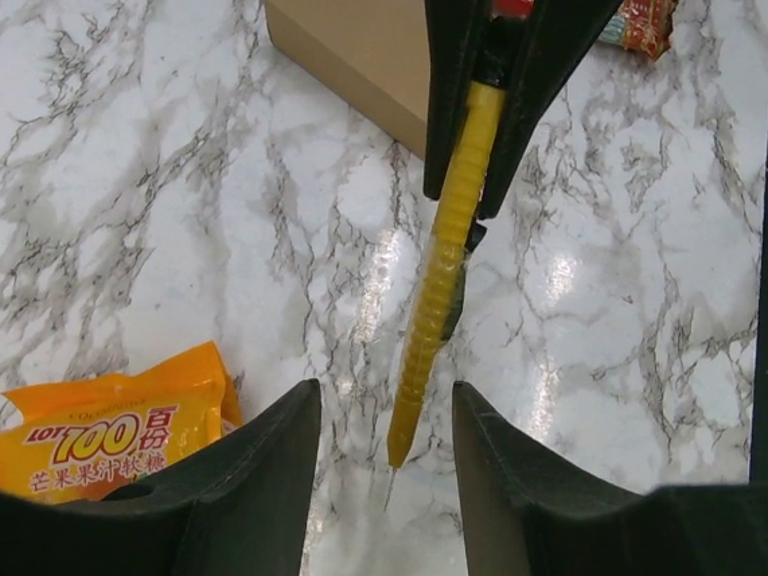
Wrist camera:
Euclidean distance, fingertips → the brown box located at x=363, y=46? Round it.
0.35 metres

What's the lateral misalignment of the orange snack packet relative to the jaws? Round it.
Left by 0.17 metres

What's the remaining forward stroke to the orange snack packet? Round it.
0.06 metres

